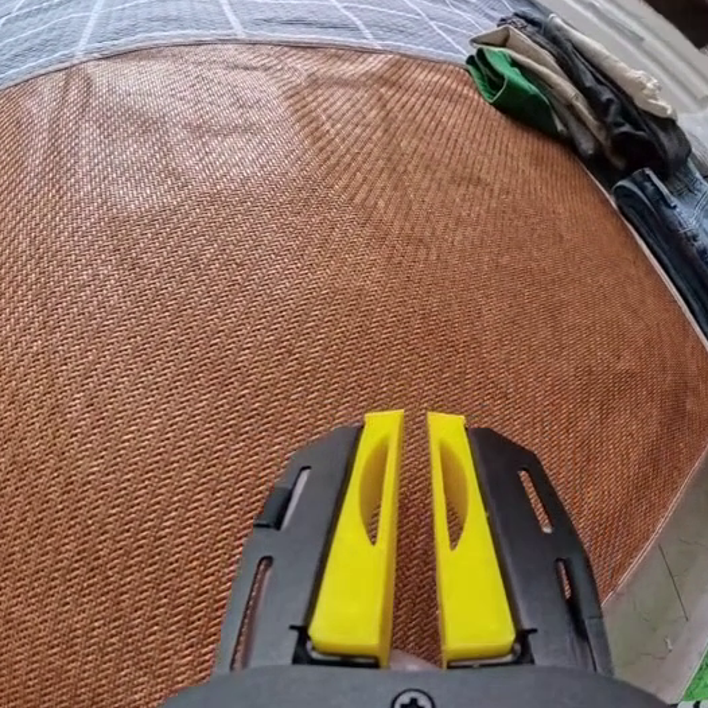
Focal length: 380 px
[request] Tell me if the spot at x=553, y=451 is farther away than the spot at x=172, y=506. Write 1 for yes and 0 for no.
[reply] 1
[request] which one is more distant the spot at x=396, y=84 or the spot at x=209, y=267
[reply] the spot at x=396, y=84
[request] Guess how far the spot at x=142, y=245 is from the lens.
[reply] 27.8 inches
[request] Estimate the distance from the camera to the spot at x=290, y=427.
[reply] 24.6 inches
